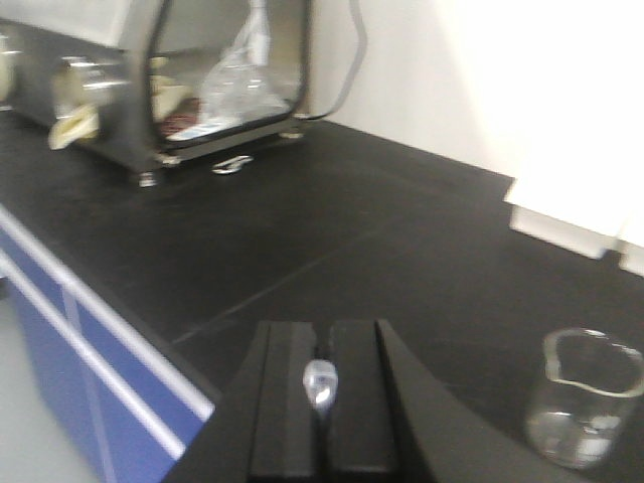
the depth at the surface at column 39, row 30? Around 898 mm.
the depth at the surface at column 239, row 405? Around 87 mm.
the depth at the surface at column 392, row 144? Around 1131 mm.
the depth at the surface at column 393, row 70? Around 1095 mm.
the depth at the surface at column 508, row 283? Around 666 mm.
